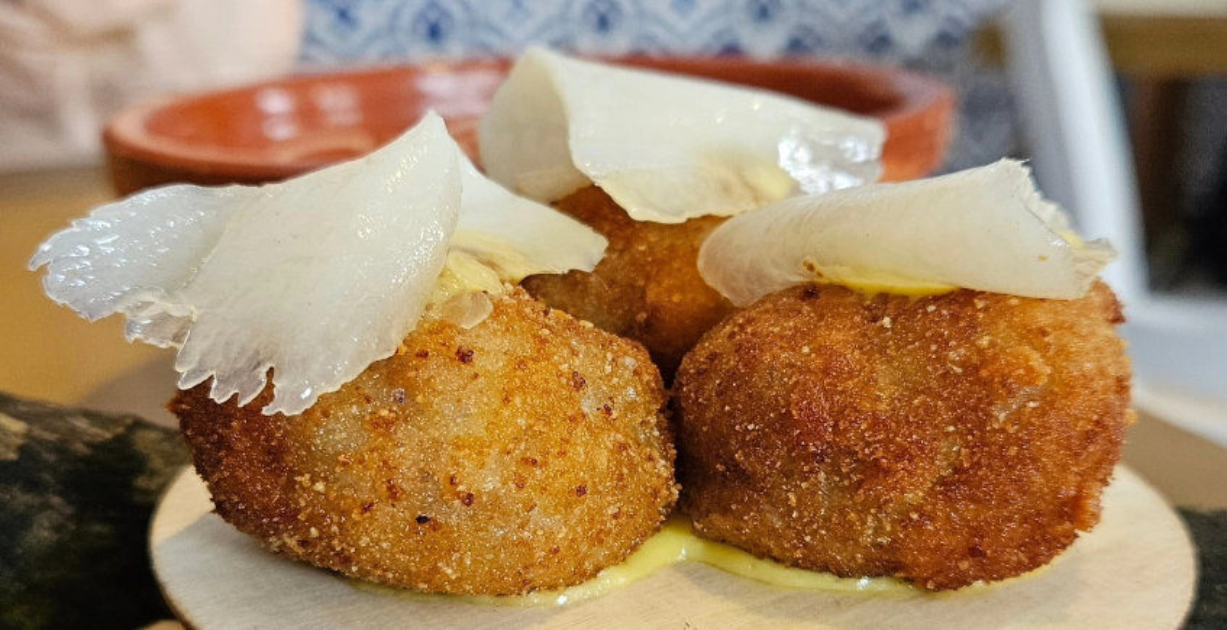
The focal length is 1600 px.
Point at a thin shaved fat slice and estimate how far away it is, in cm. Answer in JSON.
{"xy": [300, 265], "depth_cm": 15.0}
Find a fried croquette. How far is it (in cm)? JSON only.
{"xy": [457, 459], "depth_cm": 15.3}
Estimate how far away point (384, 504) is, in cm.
15.4
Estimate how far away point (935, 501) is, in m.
0.157
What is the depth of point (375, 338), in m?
0.149
